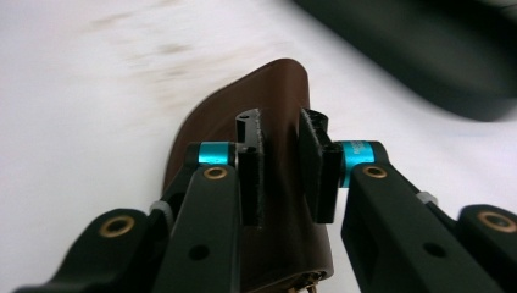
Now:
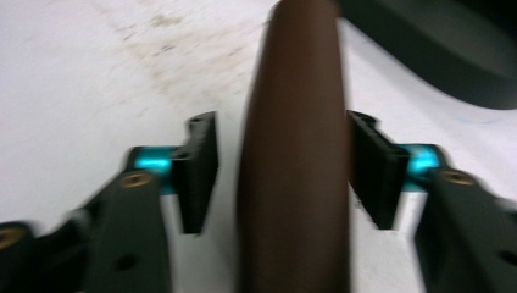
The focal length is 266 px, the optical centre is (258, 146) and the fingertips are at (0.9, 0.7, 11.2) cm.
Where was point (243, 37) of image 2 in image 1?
[243, 61]
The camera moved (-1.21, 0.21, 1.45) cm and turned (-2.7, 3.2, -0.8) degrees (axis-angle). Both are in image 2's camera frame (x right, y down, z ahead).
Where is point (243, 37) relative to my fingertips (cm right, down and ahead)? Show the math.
Match in image 1: (243, 61)
Lens distortion: small
Without the rotation = (243, 61) rotated by (2.7, -3.2, 0.8) degrees = (229, 46)
Disparity in x = 229 − 243 = -14 px
Pixels from centre = 229 − 258 = -29 px
Depth = (focal length × move right − pixels from centre × move ahead) / disparity = (266 × (-1.21) − (-29) × 1.45) / (-14) = (-321.86 − (-42.05)) / (-14) = -279.81 / (-14) = 20.0 cm
Right of the camera = (x − centre x) × depth / focal length = (243 − 258) × 20.0 / 266 = -1.1 cm
Down from the camera = (y − centre y) × depth / focal length = (37 − 146) × 20.0 / 266 = -8.2 cm
Offset = (right, down, depth) − fingertips = (-1.1, -8.2, 20.0) − (0.9, 0.7, 11.2) = (-2.0, -8.9, 8.8) cm
Between the fingers? no
